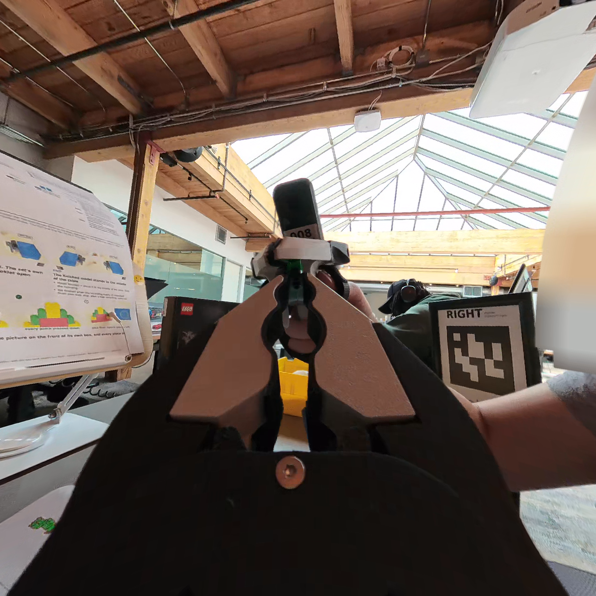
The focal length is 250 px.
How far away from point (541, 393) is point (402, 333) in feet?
2.279

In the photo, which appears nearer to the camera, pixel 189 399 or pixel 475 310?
pixel 189 399

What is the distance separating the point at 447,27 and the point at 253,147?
3632 mm

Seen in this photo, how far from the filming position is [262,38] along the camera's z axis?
7.585 ft

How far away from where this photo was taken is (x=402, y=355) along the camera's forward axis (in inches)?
3.20

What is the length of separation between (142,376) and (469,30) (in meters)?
4.782

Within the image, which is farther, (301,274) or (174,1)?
(174,1)

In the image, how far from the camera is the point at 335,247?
0.192m

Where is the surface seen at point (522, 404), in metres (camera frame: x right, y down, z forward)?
(0.269, 0.128, 0.299)

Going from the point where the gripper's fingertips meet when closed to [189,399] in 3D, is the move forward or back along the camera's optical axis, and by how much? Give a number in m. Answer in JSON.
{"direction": "back", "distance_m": 0.084}

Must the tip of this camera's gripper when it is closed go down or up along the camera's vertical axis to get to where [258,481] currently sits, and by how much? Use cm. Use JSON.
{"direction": "down", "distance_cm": 5.0}

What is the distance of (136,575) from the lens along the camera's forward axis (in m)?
0.038

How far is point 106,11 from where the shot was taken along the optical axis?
7.224ft

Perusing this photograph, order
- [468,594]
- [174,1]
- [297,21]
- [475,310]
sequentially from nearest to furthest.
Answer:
1. [468,594]
2. [475,310]
3. [174,1]
4. [297,21]

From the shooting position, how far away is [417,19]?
81.43 inches

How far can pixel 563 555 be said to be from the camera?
1117 mm

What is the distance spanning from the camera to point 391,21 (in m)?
2.097

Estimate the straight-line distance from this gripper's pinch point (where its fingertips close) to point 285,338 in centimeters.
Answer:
9.7

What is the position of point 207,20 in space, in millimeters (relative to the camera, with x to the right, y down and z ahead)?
(-795, -2445, 2204)

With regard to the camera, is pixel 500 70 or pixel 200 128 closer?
pixel 500 70

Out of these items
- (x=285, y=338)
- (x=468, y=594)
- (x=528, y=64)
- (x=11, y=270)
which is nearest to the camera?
(x=468, y=594)

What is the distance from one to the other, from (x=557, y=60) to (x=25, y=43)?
4.588 meters

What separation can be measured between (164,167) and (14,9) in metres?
2.678

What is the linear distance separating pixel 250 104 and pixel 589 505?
4081 mm

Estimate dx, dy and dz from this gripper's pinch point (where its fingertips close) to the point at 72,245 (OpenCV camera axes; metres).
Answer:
(-0.400, -0.080, 0.291)

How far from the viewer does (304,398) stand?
59.9 centimetres

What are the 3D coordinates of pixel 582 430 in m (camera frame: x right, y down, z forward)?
(0.288, 0.134, 0.252)
